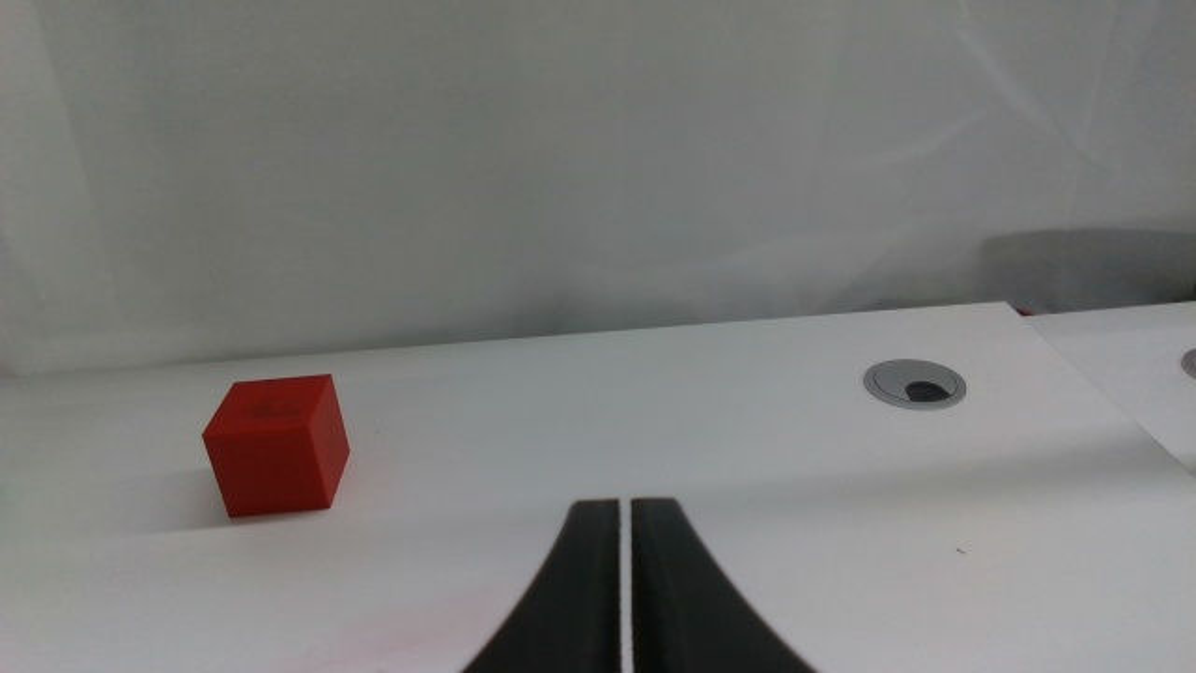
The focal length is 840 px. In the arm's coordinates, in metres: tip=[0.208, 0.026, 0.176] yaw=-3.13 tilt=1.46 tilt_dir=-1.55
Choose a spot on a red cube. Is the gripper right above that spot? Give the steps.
Red cube: pixel (277, 445)
Going straight down, the gripper lands: below the image
Offset right in the image ≈ -0.164 m
Offset up in the image ≈ 0.247 m
Image right, in the arm's axes = (cos(yaw), sin(yaw)) = (cos(-3.13), sin(-3.13)) = (-1.000, -0.012)
Image up, in the arm's axes = (-sin(yaw), cos(yaw)) = (0.012, -1.000)
Move = offset right × image right + offset up × image up = -0.164 × (-1.000, -0.012) + 0.247 × (0.012, -1.000) = (0.167, -0.245) m
New position = tip + move = (0.208, 0.026) + (0.167, -0.245) = (0.375, -0.219) m
Distance to move = √(0.167² + (-0.245)²) = 0.297 m
Lined up (within 0.02 m)? 0.297 ≥ 0.02, so no
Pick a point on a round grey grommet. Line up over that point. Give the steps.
Round grey grommet: pixel (918, 386)
Going straight down, the gripper lands: below the image
Offset right in the image ≈ 0.177 m
Offset up in the image ≈ 0.340 m
Image right, in the arm's axes = (cos(yaw), sin(yaw)) = (cos(-3.13), sin(-3.13)) = (-1.000, -0.012)
Image up, in the arm's axes = (-sin(yaw), cos(yaw)) = (0.012, -1.000)
Move = offset right × image right + offset up × image up = 0.177 × (-1.000, -0.012) + 0.340 × (0.012, -1.000) = (-0.173, -0.342) m
New position = tip + move = (0.208, 0.026) + (-0.173, -0.342) = (0.035, -0.316) m
Distance to move = √((-0.173)² + (-0.342)²) = 0.383 m
Lined up before the move (within 0.02 m)? 0.383 ≥ 0.02, so no
